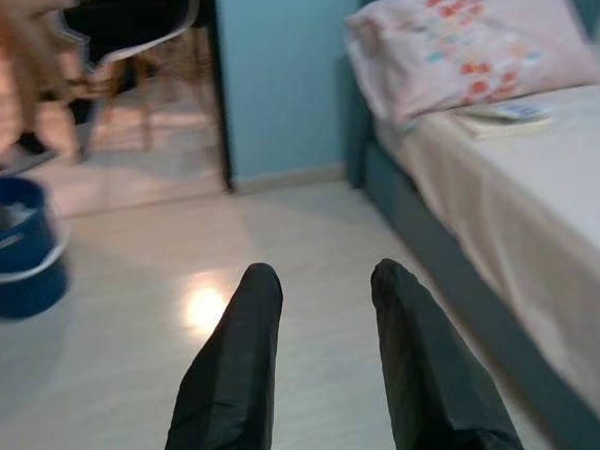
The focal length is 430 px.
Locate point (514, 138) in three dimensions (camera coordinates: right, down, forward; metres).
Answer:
(0.476, -0.191, 0.961)

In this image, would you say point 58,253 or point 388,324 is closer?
point 388,324

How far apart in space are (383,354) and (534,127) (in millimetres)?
1069

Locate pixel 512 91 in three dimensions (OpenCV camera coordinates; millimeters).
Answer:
(546, -343, 1113)

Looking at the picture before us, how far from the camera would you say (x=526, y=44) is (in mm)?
1102

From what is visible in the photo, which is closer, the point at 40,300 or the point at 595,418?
the point at 595,418

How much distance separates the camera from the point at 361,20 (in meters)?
1.134

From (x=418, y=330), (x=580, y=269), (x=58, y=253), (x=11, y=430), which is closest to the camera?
(x=418, y=330)

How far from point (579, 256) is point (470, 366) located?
0.787m

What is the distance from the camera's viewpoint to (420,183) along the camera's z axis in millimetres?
1109

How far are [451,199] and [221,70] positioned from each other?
0.736 meters

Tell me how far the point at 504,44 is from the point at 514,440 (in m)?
1.238

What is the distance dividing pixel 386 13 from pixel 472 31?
0.724ft

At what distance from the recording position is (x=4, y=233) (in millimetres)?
927

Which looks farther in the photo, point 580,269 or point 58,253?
point 58,253

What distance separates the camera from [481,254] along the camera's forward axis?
928mm

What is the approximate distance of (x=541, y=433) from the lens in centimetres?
87.9

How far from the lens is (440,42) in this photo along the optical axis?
1063mm

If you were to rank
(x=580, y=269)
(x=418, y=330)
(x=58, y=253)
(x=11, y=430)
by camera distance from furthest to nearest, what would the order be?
(x=58, y=253), (x=11, y=430), (x=580, y=269), (x=418, y=330)

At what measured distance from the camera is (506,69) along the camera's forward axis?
1.087m

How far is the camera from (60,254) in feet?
3.648

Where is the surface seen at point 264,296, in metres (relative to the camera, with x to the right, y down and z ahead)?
(-0.007, 0.014, 0.086)

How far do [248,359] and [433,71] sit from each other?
3.654 feet
